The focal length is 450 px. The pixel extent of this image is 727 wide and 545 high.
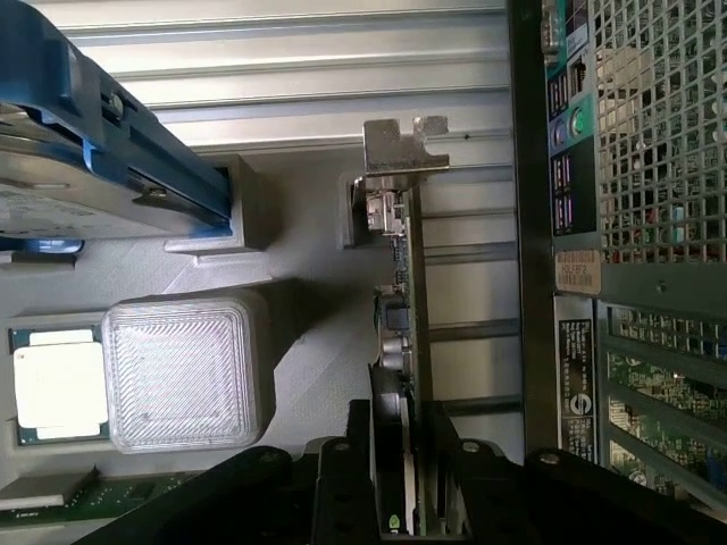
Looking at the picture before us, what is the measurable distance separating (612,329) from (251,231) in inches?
6.54

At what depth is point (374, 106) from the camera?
22.3 centimetres

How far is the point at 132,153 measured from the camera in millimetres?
101

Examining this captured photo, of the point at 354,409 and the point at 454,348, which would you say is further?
the point at 454,348

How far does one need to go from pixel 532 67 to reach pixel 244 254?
0.162 m

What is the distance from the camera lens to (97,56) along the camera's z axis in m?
0.219

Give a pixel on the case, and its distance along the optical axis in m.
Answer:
[636,227], 0.148 m

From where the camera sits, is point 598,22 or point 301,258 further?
point 301,258

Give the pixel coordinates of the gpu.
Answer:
(399, 295)

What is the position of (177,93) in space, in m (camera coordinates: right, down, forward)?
(-0.092, -0.092, 0.221)

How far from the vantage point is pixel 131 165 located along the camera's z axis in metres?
0.101

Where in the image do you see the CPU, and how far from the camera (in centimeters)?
[58,379], 19.9 centimeters

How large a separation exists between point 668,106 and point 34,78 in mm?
155

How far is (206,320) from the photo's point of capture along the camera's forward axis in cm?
7.9

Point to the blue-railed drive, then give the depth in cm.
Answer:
(103, 170), 9.2 cm

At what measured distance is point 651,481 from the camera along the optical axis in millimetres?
208

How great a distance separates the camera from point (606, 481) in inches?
3.52

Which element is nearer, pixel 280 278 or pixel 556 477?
pixel 556 477

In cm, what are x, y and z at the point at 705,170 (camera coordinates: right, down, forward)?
(9.2, -2.9, 11.8)

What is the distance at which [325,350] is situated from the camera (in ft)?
0.717

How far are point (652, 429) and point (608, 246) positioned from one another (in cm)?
10.5
